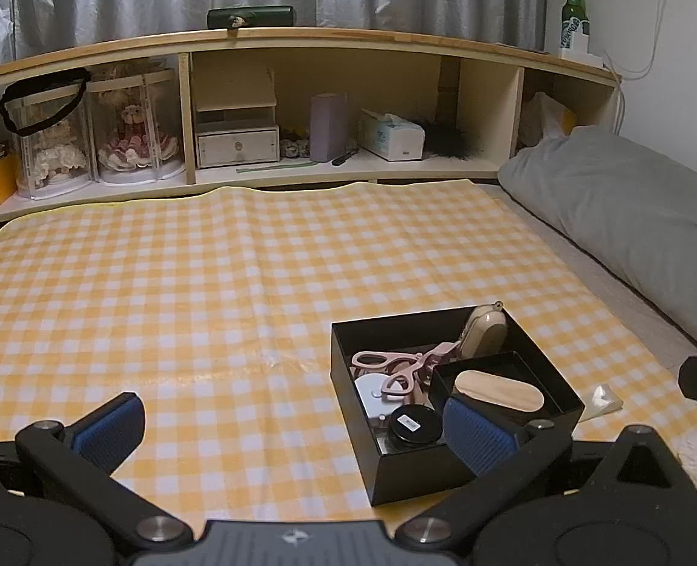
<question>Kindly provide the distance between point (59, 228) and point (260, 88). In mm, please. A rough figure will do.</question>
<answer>485 mm</answer>
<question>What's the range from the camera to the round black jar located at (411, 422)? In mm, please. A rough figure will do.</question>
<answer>387 mm</answer>
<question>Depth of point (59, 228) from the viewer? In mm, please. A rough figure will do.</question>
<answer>664 mm</answer>
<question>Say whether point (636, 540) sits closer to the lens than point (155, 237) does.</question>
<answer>yep</answer>
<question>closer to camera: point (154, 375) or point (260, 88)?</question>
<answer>point (154, 375)</answer>
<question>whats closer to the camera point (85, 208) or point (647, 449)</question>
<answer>point (647, 449)</answer>
